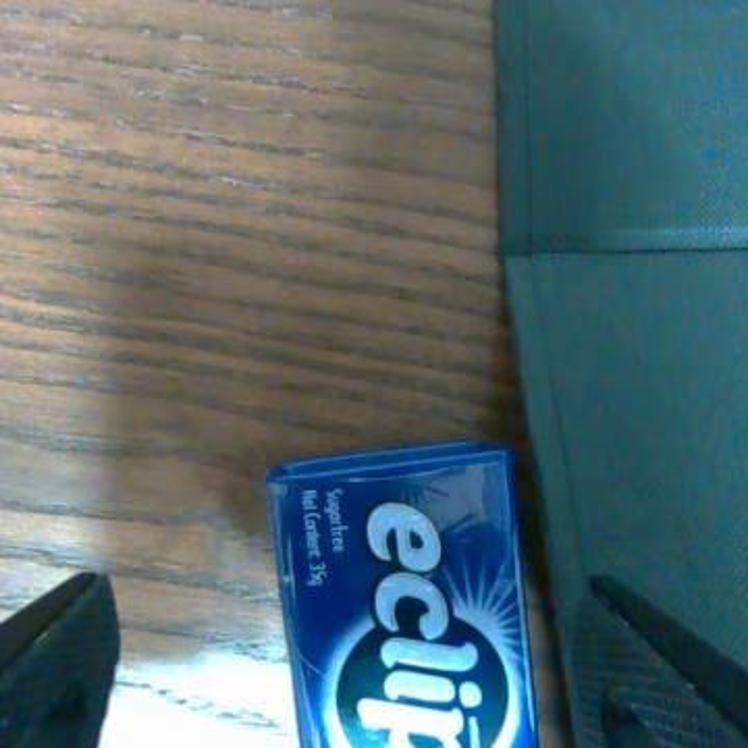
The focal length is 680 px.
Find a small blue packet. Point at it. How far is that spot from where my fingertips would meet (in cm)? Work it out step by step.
Where the fingertips would meet: pixel (332, 614), depth ~ 9.5 cm
Small blue packet: pixel (395, 520), depth ~ 10.2 cm
Ahead = object depth - fingertip depth = 10.2 - 9.5 = 0.7 cm
Right of the fingertips ~ 1.0 cm
Down from the fingertips ~ -1.2 cm
Straight-line distance = sqrt(ahead**2 + right**2 + down**2) = sqrt(0.7**2 + 1.0**2 + (-1.2)**2) = 1.7 cm
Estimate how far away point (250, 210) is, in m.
0.124
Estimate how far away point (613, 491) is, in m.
0.119
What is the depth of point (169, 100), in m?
0.123
